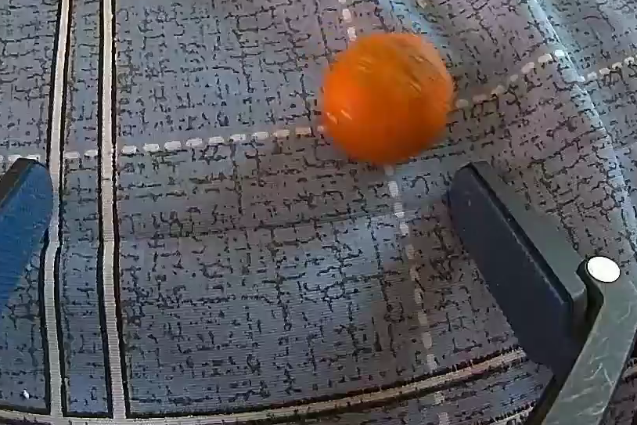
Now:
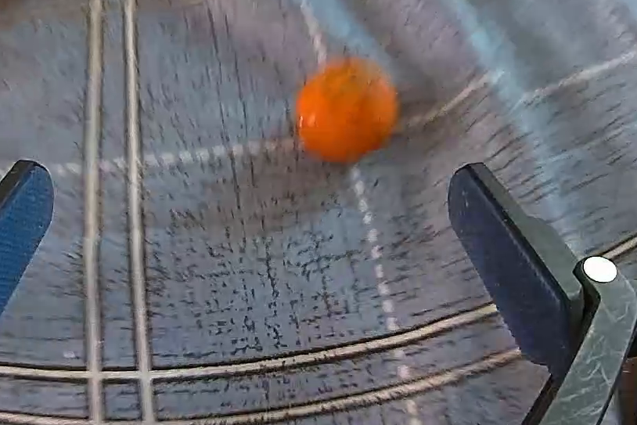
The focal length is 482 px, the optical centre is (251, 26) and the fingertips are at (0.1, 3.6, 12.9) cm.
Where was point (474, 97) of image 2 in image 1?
[533, 77]
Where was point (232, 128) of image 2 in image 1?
[232, 108]
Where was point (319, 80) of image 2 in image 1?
[351, 49]
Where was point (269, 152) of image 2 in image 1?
[280, 140]
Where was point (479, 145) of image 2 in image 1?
[541, 135]
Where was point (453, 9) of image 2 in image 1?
out of view
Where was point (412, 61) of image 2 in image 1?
[457, 28]
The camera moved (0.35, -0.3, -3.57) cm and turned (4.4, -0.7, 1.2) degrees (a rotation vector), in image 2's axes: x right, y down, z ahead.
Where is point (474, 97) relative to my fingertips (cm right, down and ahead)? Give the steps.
In image 1: (533, 77)
Lens distortion: too large to triangulate
Estimated depth ≈ 14.5 cm
Right of the camera ≈ 7.3 cm
Down from the camera ≈ 2.3 cm
Offset = (right, down, depth) - fingertips = (7.3, 2.3, 14.5) - (0.1, 3.6, 12.9) = (7.2, -1.3, 1.6) cm
Between the fingers? no
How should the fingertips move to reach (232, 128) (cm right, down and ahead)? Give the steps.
In image 1: (232, 108)
Lens distortion: small
With the camera's turn undone = (232, 108) rotated by (-4.4, 0.7, -1.2) degrees = (240, 147)
Shift in y = 147 - 128 = 19 px
Pixels from centre = 147 - 26 = 121 px
Depth = (focal length × move down - pixels from centre × move ahead) / shift = (482 × (-0.3) - 121 × (-3.57)) / 19 = (-144.6 - (-431.97)) / 19 = 287.37 / 19 = 15.1 cm
Right of the camera = (x - centre x) × depth / focal length = (232 - 251) × 15.1 / 482 = -0.6 cm
Down from the camera = (y - centre y) × depth / focal length = (128 - 26) × 15.1 / 482 = 3.2 cm
Offset = (right, down, depth) - fingertips = (-0.6, 3.2, 15.1) - (0.1, 3.6, 12.9) = (-0.7, -0.4, 2.2) cm
Between the fingers? no
